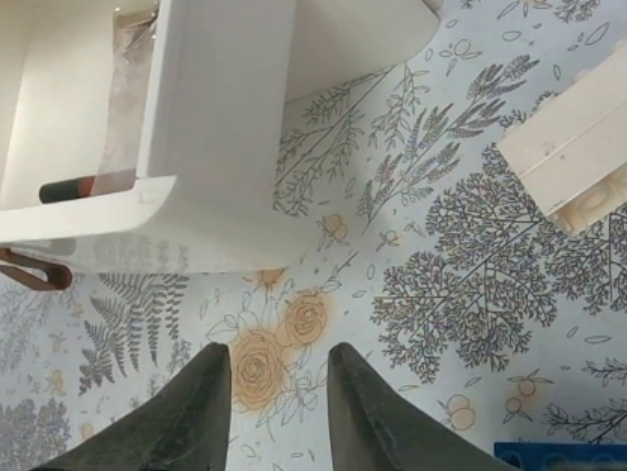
How long would a straight line from pixel (151, 110) to pixel (199, 60) be, in m?
0.029 m
Checking: how far is pixel (569, 417) from my camera right now, in m?
0.249 m
is pixel (289, 273) nearer to camera compared to pixel (254, 104)
Answer yes or no.
No
Find the distance between pixel (69, 145) and the camera. [m]
0.363 m
